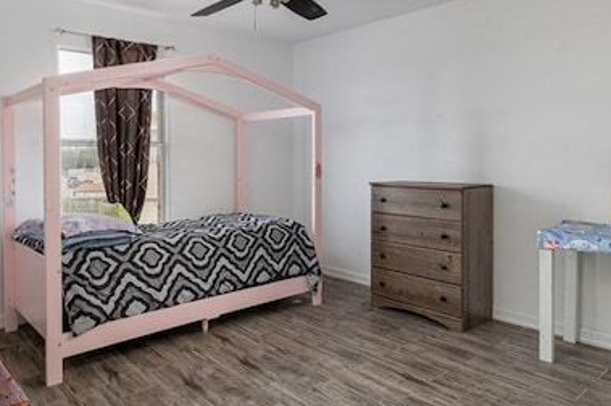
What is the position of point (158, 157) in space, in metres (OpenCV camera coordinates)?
(-1.36, -0.43, 4.19)

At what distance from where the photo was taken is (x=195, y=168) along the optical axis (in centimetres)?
439

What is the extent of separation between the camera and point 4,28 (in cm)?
318

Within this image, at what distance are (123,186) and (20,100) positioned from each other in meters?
1.11

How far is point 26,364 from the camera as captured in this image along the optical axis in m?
2.84

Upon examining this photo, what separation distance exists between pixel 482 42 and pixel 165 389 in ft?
10.8

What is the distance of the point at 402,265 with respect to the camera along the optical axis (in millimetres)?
3763

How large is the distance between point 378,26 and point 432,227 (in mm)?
2012

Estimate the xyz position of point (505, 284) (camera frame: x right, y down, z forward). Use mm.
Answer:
(1501, 597, 3703)

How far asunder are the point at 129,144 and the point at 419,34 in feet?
8.76

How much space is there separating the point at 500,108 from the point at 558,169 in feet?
2.01

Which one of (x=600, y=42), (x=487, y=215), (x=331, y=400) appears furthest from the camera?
(x=487, y=215)

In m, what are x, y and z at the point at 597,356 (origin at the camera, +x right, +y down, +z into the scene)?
(1.81, 0.94, 3.13)

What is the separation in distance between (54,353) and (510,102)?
3.49 metres

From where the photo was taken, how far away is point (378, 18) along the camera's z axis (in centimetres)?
419

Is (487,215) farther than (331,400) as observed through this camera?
Yes

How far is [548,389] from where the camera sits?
8.90 ft

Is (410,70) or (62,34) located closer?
(62,34)

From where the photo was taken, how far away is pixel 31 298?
9.65ft

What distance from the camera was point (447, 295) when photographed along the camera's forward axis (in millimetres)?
3510

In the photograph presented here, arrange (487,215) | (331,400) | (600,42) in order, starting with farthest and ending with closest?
(487,215) > (600,42) > (331,400)

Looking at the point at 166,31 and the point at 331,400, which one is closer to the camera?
the point at 331,400

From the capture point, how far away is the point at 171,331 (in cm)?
343
